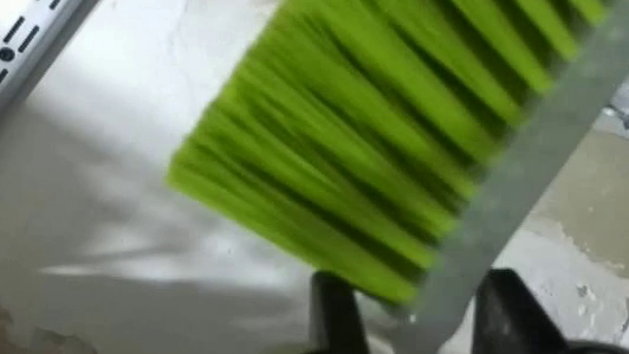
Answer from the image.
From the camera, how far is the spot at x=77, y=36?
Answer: 21.1 in.
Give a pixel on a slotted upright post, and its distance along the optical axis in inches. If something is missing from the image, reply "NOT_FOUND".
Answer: x=7, y=57, 20.0 in
